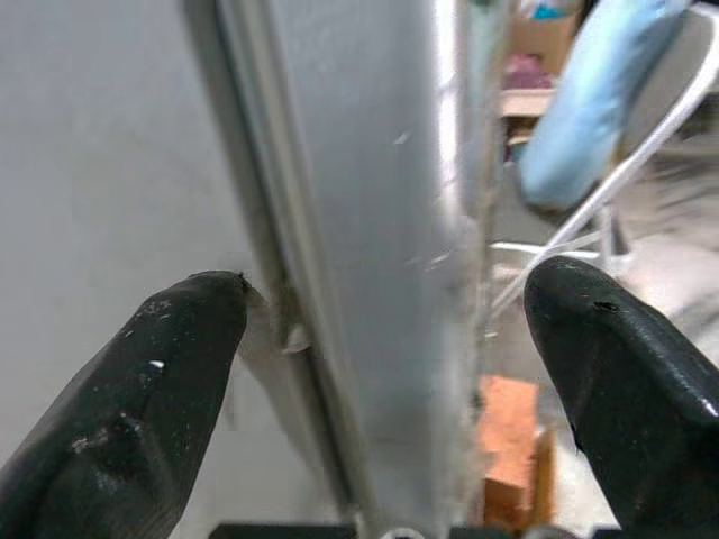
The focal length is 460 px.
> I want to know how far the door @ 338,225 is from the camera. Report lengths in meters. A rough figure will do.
0.08 m
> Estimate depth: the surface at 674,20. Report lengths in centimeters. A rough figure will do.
70 cm
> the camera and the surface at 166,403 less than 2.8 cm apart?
nope
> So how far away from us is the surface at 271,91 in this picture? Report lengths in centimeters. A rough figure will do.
7 cm
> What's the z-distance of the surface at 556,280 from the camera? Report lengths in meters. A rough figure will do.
0.09 m
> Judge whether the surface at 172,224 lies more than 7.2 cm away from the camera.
yep
